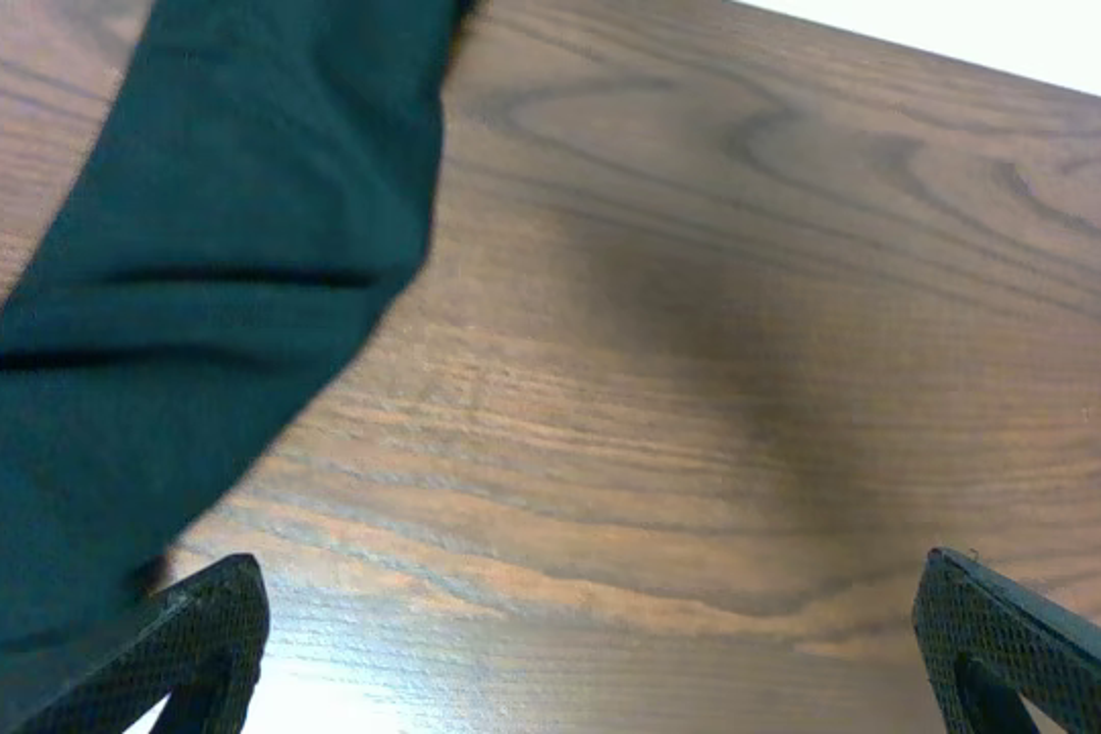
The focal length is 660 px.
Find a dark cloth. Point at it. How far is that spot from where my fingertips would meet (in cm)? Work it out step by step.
Where the fingertips would meet: pixel (583, 607), depth ≈ 9.5 cm
Dark cloth: pixel (235, 241), depth ≈ 30.6 cm
Ahead = object depth - fingertip depth = 30.6 - 9.5 = 21.1 cm
Right of the fingertips ≈ -16.3 cm
Down from the fingertips ≈ -9.2 cm
Straight-line distance = √(ahead² + right² + down²) = √(21.1² + (-16.3)² + (-9.2)²) = 28.2 cm
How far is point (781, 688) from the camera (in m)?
0.311
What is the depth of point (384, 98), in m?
0.328
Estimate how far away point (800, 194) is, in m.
0.366
